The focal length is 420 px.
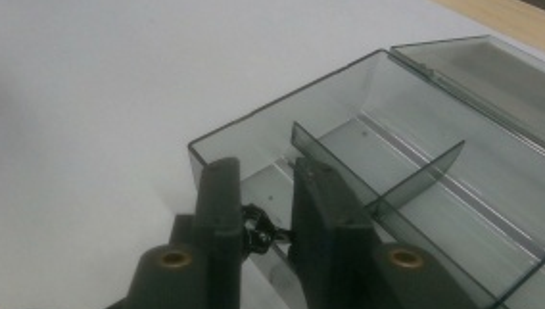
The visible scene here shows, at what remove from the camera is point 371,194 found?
0.629 ft

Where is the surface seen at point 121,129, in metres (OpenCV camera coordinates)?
(-0.093, -0.015, 0.251)

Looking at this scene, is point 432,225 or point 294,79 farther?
point 294,79

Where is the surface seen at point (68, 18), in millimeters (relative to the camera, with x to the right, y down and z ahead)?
(-168, -113, 330)

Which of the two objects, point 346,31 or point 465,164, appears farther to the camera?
point 346,31

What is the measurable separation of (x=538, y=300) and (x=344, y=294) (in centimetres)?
15.1

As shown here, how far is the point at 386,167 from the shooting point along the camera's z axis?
0.233 meters

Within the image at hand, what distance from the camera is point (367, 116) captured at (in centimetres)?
25.5

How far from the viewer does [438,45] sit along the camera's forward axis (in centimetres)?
27.5

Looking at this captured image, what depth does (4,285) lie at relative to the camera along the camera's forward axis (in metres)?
0.181

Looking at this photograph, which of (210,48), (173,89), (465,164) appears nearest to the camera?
(465,164)

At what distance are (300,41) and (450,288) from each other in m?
0.272

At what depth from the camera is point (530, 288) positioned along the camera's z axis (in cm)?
18.9

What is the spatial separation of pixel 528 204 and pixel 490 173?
21 mm

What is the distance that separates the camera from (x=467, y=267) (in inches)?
7.63

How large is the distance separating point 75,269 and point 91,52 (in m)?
0.177

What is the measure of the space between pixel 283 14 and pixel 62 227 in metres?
0.233

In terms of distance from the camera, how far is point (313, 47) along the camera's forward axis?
0.311m

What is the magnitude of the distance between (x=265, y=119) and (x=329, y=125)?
56 millimetres

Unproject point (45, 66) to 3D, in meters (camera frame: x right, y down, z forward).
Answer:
(-0.166, -0.065, 0.289)

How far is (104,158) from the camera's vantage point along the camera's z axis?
0.770 feet

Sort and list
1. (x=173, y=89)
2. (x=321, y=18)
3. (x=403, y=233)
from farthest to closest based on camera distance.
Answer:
(x=321, y=18)
(x=173, y=89)
(x=403, y=233)

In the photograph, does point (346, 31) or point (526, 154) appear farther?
point (346, 31)
